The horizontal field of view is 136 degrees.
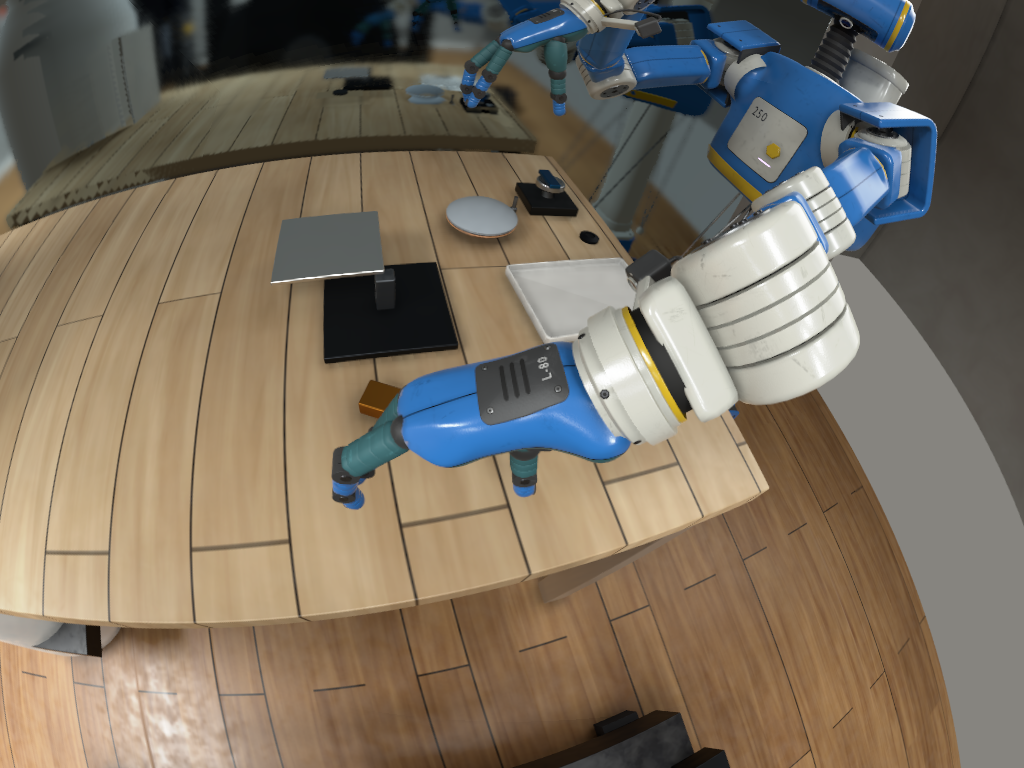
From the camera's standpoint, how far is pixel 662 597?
3.520 ft

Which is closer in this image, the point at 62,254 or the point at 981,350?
the point at 62,254

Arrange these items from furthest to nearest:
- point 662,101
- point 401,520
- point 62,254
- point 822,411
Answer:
point 822,411 > point 662,101 > point 62,254 > point 401,520

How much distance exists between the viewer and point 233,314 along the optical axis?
0.45 metres

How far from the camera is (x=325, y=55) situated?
1.916ft

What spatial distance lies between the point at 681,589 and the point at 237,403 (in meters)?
1.21

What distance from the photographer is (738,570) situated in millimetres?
1156

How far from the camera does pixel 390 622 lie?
0.91 m

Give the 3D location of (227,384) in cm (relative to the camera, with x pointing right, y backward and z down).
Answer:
(-30.5, -39.2, 0.1)

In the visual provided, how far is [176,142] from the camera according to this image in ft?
1.93

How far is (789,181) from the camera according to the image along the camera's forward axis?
329mm

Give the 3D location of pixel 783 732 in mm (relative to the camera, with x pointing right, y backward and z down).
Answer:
(839, -825, 1077)

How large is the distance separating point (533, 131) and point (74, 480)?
1.02 m

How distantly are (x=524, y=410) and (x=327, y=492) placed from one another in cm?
25.6

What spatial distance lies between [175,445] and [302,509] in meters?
0.16

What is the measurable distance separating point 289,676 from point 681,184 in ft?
5.47

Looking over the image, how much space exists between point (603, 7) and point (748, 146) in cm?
45.2

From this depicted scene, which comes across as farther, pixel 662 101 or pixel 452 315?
pixel 662 101

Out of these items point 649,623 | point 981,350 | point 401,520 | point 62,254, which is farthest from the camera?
point 981,350

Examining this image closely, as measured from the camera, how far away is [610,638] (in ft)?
3.22

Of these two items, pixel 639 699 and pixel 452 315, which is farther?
pixel 639 699

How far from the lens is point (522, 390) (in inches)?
7.32

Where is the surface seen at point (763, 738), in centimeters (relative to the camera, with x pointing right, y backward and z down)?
(75.3, -81.5, 106.1)
